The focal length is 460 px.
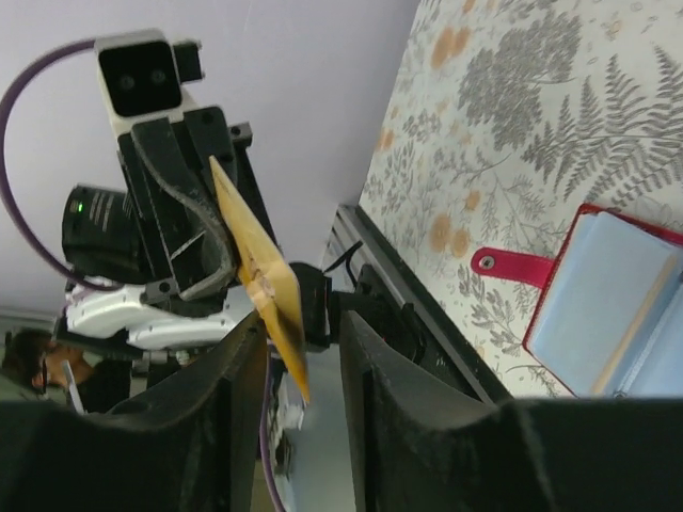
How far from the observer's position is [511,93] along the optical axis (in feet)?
1.280

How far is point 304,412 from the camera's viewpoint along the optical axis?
784 mm

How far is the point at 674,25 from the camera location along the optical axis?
0.264m

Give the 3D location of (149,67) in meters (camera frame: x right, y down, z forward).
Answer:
(-0.108, -0.106, 0.251)

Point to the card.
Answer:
(260, 272)

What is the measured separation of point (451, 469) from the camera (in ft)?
0.160

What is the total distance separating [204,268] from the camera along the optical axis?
0.763ft

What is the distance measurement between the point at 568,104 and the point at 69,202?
350mm

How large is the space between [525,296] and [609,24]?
18.2 cm

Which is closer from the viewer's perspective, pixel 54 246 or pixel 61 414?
pixel 61 414

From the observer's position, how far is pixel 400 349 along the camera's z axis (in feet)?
1.592

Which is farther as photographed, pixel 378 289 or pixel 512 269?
pixel 378 289

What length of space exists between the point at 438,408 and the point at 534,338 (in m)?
0.266

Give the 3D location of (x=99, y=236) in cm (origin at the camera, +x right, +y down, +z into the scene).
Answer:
(-16.6, -1.4, 30.4)

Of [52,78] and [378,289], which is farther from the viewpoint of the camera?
[52,78]

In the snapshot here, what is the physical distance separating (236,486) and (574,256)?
259mm

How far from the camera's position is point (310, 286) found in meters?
0.484

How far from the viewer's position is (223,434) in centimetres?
7.7
